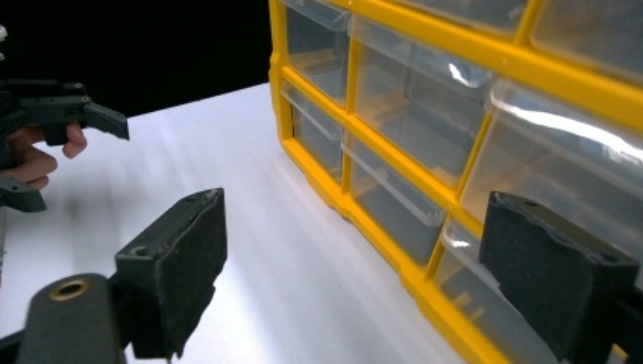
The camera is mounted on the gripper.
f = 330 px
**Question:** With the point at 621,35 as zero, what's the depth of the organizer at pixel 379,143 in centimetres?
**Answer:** 13.8 cm farther.

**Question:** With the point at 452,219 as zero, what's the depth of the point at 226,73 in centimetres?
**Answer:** 74.5 cm farther.

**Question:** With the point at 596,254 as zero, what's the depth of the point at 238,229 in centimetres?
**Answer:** 28.2 cm farther.

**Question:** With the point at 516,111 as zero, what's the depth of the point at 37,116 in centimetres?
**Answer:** 12.6 cm farther.

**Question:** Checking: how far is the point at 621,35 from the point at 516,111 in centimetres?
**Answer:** Best guess: 4.2 cm.

